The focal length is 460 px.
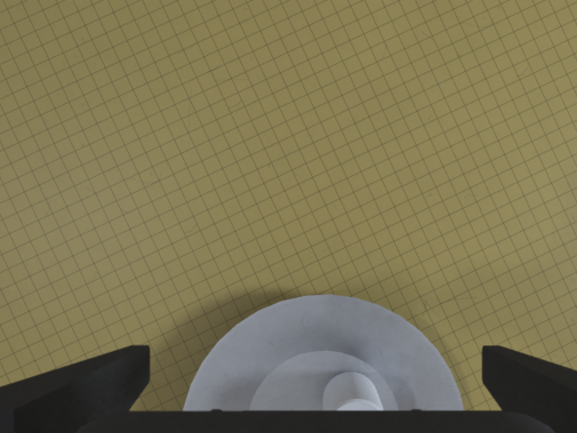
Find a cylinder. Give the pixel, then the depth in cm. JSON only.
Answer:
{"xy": [351, 393], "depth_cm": 23.9}

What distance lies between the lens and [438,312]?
0.274 meters

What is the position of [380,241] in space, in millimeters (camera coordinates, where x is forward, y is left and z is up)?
(277, -56, -15)

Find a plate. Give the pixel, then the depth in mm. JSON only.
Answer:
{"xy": [319, 350], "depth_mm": 274}

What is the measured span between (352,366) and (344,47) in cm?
19.4

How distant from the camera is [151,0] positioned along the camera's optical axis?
0.284m

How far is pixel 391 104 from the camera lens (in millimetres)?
276

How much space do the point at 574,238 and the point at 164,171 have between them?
256 mm

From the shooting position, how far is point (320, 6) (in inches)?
10.98

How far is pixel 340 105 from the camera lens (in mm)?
278

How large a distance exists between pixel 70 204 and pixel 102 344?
87 millimetres

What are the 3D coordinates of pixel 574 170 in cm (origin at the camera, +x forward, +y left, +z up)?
(27.0, -17.8, 2.9)

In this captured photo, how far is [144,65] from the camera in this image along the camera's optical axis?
285 millimetres

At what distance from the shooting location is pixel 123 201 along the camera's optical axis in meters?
0.285

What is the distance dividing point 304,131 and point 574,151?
0.168 meters

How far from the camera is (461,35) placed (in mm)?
274
